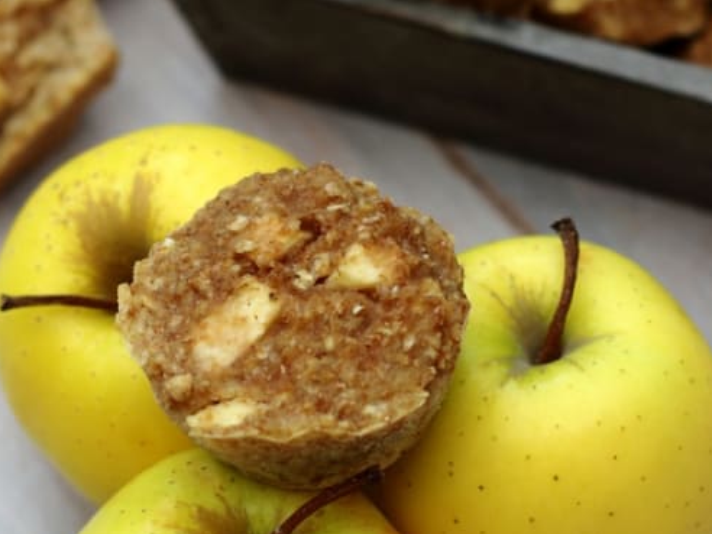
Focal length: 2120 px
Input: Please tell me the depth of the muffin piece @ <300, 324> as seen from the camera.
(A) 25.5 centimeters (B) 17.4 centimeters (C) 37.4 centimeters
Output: C
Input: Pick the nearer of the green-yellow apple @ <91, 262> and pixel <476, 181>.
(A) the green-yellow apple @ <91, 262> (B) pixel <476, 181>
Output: A
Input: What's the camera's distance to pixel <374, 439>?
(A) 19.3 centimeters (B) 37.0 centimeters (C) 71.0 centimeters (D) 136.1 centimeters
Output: B
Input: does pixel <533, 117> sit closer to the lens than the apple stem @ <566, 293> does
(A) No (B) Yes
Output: A
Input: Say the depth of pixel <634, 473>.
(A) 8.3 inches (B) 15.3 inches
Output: B
